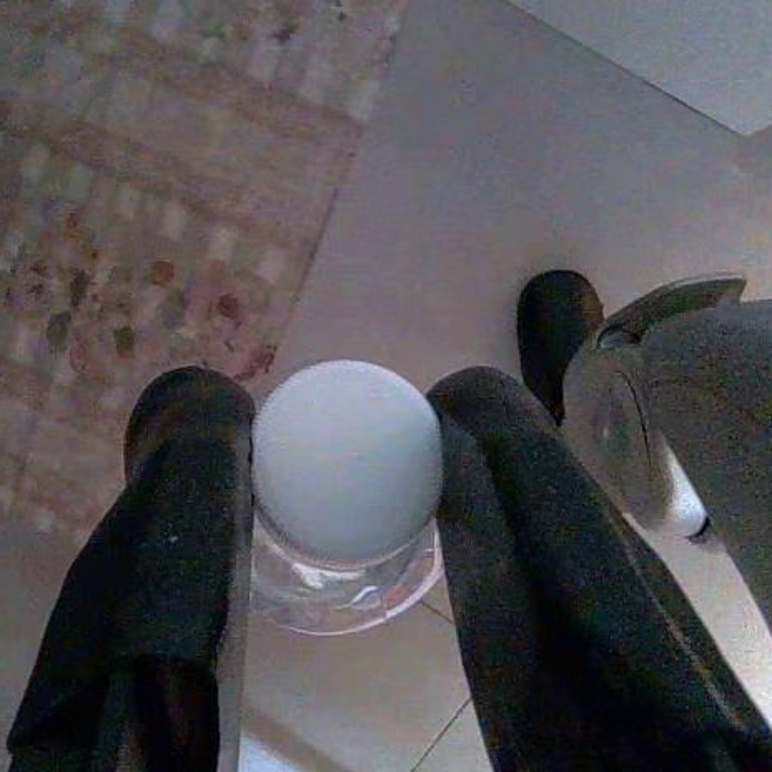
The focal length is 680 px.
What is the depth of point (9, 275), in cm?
70.2
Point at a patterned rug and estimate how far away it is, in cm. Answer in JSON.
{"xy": [105, 223], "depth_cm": 67.6}
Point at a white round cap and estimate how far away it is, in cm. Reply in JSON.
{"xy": [346, 465], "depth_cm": 8.7}
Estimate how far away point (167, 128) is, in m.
0.653
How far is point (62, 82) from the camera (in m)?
0.666
